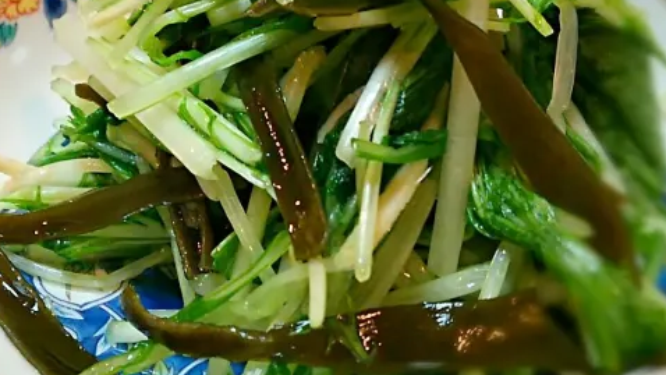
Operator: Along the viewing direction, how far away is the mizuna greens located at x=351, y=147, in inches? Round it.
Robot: 7 inches.
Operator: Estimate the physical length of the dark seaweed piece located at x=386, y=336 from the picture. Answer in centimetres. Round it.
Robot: 6 centimetres.
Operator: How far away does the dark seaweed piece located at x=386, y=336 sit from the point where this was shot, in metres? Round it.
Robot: 0.18 metres.
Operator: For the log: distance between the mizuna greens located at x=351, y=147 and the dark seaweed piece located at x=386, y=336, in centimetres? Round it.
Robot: 3 centimetres.
